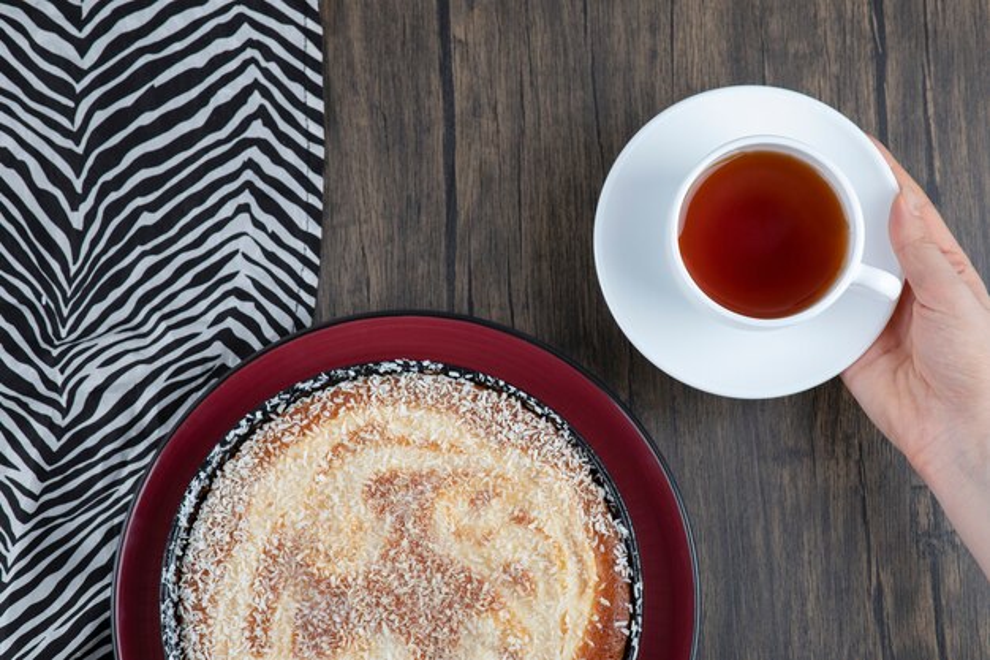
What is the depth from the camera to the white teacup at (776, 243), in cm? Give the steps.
Edges: (683, 266), (899, 266)
Actual size across the view: about 10.0 cm
Size in the image = 899 - 683 = 216 px
Focal length: about 1510 px
Distance = focal length * actual size / size in the image = 1510 * 10.0 / 216 = 69.9 cm
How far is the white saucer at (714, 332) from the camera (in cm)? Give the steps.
Edges: (747, 85), (747, 400)
Actual size across the view: about 15.3 cm
Size in the image = 400 - 85 = 315 px
Distance = focal length * actual size / size in the image = 1510 * 15.3 / 315 = 73.3 cm
